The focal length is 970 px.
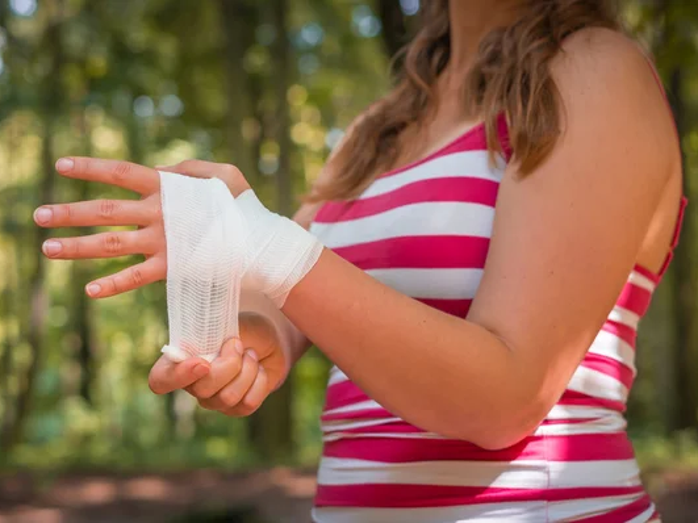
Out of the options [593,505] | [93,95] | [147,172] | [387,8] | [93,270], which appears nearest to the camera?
[147,172]

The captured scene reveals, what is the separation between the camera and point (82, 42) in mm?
10922

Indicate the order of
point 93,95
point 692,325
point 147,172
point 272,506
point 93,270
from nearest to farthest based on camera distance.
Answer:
1. point 147,172
2. point 272,506
3. point 93,95
4. point 692,325
5. point 93,270

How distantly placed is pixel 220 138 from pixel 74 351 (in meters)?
7.81

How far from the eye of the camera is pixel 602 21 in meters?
1.67

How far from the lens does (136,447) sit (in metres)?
14.2

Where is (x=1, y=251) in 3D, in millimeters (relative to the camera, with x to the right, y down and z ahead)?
(-8886, -253, 24982)

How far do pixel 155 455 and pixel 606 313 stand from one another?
12.8 meters

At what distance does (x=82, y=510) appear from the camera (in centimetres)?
1007

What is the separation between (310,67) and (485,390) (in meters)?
12.4

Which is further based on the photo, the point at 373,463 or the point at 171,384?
the point at 373,463

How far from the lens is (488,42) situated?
5.74 ft

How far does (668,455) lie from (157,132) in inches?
307

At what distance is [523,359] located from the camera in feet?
4.12

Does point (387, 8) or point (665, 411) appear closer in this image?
point (387, 8)

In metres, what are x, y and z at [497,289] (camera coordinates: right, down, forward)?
(0.20, 0.04, 1.31)

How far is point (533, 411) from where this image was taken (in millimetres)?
1297

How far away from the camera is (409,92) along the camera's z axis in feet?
6.56

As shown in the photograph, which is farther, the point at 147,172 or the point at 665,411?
the point at 665,411

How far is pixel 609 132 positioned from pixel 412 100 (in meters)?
0.64

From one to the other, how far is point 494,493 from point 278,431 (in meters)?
11.2

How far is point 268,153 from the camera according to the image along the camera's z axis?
1465 cm

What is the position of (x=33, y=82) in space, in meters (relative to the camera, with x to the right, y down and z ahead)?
(-4.08, -2.32, 12.61)
